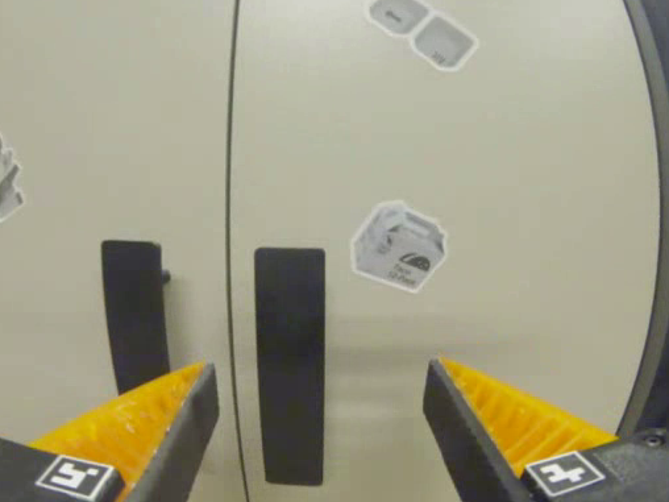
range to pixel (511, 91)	203 millimeters
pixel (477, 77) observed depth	202 millimeters
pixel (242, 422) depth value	223 millimeters
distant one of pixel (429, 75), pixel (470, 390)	pixel (429, 75)
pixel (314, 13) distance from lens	198 millimeters
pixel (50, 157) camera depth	200 millimeters
